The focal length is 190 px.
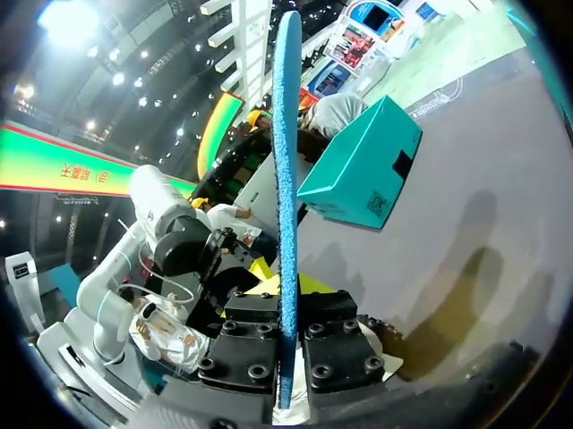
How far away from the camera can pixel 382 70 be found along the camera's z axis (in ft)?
14.93

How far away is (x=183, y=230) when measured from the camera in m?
0.25

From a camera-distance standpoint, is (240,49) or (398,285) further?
(240,49)

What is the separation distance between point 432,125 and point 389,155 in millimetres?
181

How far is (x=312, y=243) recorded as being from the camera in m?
0.66

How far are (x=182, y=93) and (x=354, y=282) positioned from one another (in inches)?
272.70

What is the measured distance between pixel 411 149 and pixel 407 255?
0.27m

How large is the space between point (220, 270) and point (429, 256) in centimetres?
30.6

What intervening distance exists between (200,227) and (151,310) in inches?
50.90

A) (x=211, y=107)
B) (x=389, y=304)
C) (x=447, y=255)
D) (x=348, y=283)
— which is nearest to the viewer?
(x=447, y=255)

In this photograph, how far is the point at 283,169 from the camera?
0.07 meters

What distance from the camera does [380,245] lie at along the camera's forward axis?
0.33 m

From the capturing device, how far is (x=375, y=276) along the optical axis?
0.953 ft

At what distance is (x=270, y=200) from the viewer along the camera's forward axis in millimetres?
2607

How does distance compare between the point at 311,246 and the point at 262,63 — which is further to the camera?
the point at 262,63

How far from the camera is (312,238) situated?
697 mm

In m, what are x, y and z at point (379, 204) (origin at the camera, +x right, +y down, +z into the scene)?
(0.179, -0.003, 0.355)

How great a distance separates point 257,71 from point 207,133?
11.070 ft

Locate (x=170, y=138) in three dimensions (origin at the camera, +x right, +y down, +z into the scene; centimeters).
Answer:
(-427.8, -238.7, 549.3)

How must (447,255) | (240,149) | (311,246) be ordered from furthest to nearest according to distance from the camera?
(240,149), (311,246), (447,255)

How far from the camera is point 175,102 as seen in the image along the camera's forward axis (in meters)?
4.72

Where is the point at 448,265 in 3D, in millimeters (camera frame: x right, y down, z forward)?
(201, 76, 169)

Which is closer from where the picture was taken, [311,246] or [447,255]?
[447,255]
